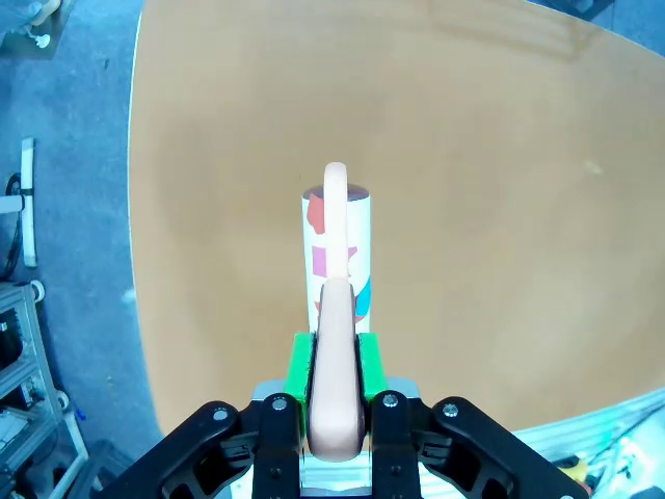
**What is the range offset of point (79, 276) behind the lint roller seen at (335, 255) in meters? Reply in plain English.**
Close to 0.990 meters.

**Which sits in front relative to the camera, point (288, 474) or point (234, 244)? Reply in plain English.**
Point (288, 474) is closer.

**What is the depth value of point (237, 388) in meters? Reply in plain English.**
That's 0.418 meters.

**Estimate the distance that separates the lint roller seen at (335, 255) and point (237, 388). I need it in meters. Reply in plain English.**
They're about 0.317 meters apart.

